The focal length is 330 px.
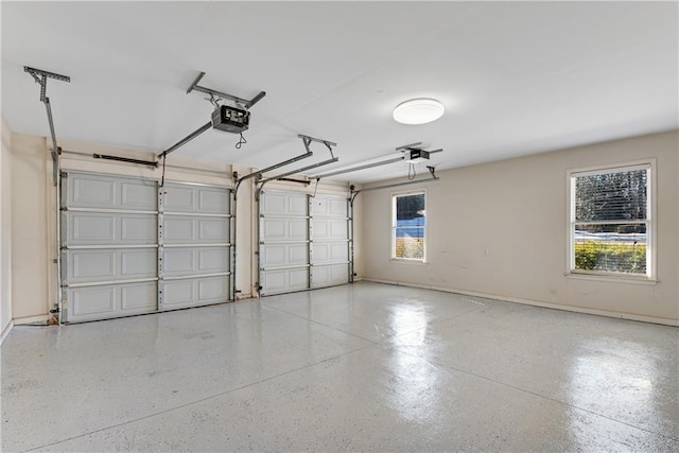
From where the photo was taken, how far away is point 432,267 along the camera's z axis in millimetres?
6910

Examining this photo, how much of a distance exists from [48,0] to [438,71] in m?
2.50

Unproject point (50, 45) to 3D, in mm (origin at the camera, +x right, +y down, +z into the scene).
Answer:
(-1932, -1213, 2193)

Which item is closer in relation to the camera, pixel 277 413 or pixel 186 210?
pixel 277 413

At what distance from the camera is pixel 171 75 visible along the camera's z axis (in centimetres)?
263

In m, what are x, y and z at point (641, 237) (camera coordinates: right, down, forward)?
(4.10, 0.14, 4.45)

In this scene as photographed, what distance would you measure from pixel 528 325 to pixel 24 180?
675cm

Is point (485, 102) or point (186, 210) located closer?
point (485, 102)

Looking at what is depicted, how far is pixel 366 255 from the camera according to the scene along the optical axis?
27.2 feet

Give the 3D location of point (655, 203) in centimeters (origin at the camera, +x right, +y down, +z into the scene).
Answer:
(411, -30, 427)

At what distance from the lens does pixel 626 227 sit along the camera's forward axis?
179 inches

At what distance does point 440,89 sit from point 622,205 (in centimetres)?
363

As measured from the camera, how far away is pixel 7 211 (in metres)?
3.90

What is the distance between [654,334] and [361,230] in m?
5.60

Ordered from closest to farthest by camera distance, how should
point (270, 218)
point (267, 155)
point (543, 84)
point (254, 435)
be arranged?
point (254, 435) → point (543, 84) → point (267, 155) → point (270, 218)

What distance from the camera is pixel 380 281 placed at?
313 inches

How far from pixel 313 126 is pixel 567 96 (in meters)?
2.58

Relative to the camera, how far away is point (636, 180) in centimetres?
449

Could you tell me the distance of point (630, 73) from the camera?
264 centimetres

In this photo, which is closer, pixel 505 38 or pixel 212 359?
pixel 505 38

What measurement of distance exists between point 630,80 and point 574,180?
8.53 ft

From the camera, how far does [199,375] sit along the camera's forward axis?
278 centimetres

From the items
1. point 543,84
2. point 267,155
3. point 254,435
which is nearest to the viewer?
point 254,435
